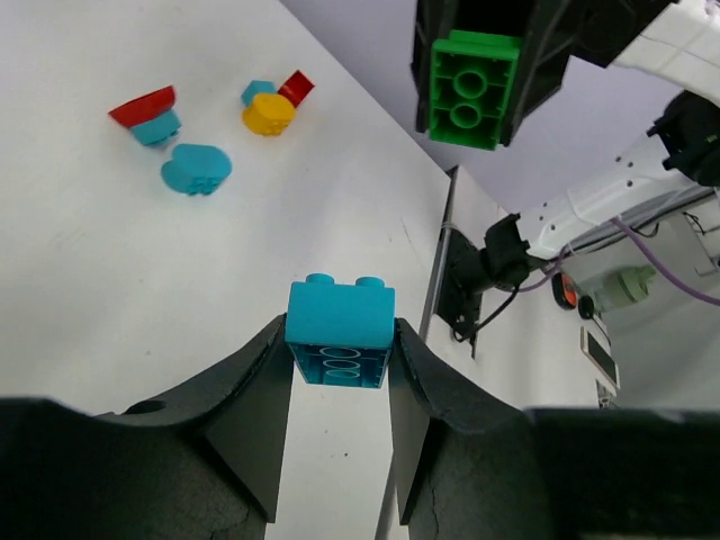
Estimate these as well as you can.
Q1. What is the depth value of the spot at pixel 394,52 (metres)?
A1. 0.761 metres

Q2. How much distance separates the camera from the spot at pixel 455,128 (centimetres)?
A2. 19.8 centimetres

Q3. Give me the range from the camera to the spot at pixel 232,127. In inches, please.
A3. 20.7 inches

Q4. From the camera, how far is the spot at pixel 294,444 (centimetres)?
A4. 41.5 centimetres

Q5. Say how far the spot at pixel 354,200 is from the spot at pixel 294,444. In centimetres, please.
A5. 34.7 centimetres

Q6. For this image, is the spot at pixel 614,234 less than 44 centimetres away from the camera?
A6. Nope

